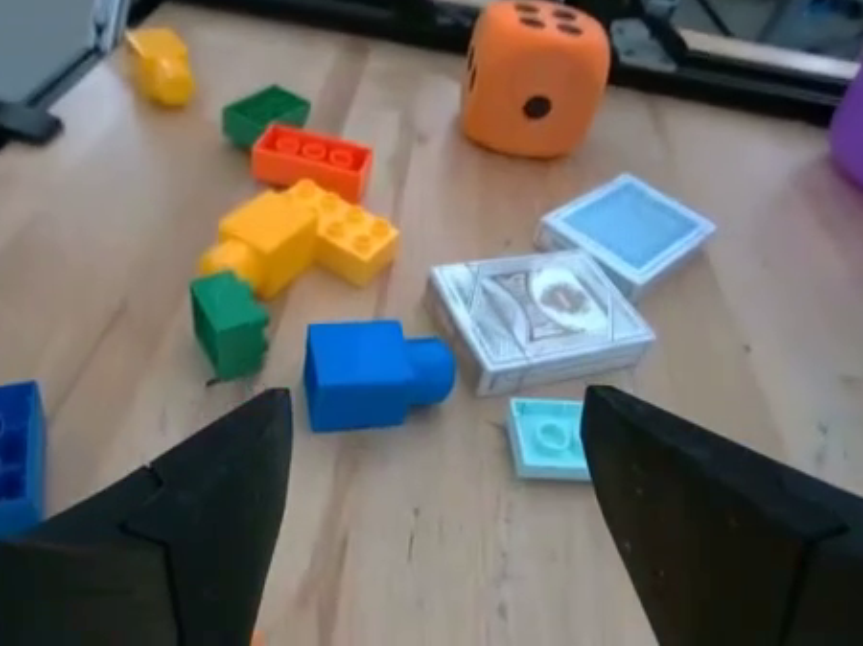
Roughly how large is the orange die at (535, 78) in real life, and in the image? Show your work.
Physical span ≈ 10.1 cm
Edges: (522, 156), (549, 1)
Apparent span = √((549 - 522)² + (156 - 1)²) = 157 px
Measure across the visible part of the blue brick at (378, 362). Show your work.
Physical span ≈ 4.2 cm
Edges: (376, 320), (383, 426)
Apparent span = √((383 - 376)² + (426 - 320)²) = 106 px
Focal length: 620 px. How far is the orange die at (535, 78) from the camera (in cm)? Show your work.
Distance from the camera = focal length · physical span / apparent span = 620 · 10.1 / 157 = 39.9 cm
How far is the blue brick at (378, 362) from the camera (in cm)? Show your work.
Distance from the camera = focal length · physical span / apparent span = 620 · 4.2 / 106 = 24.6 cm
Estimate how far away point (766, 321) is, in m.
0.335
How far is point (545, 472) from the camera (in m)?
0.239
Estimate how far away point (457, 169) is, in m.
0.401
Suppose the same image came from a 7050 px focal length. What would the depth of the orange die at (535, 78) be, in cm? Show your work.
Distance from the camera = focal length · physical span / apparent span = 7050 · 10.1 / 157 = 453.5 cm
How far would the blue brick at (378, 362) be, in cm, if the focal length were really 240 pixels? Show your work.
Distance from the camera = focal length · physical span / apparent span = 240 · 4.2 / 106 = 9.5 cm
